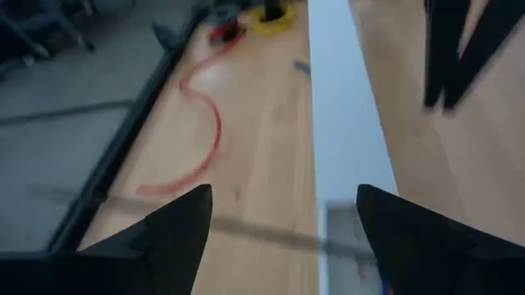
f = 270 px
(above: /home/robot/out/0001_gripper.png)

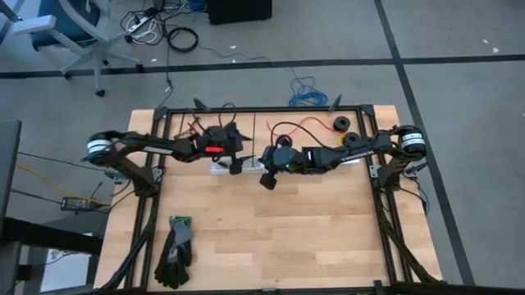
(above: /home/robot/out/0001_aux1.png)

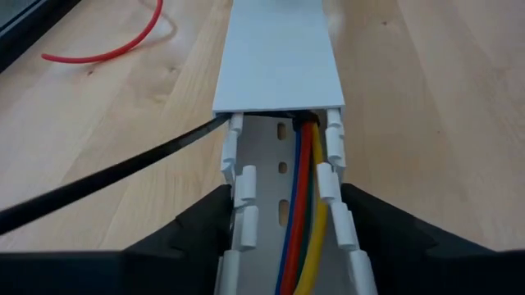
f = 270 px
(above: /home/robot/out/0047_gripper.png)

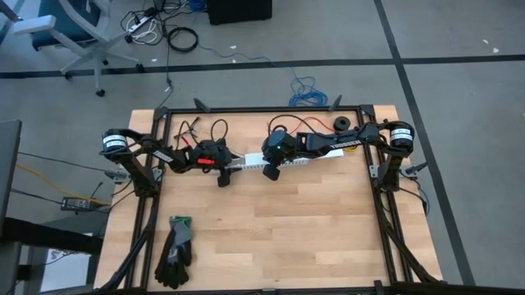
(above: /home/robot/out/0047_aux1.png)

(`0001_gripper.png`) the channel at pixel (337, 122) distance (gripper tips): 12 centimetres.
